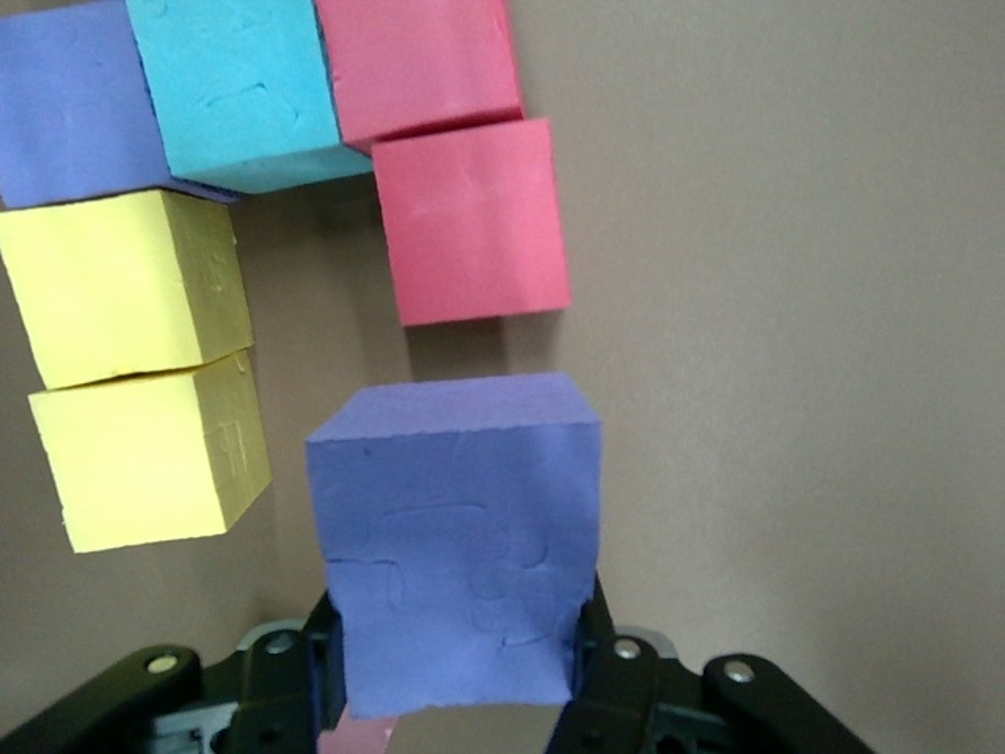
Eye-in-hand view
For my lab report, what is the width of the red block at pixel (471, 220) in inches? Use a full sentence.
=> The physical width of the red block at pixel (471, 220) comes out to 2.3 inches.
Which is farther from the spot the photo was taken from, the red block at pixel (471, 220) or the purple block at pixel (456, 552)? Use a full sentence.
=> Depth comparison of the red block at pixel (471, 220) and the purple block at pixel (456, 552): the farther is the red block.
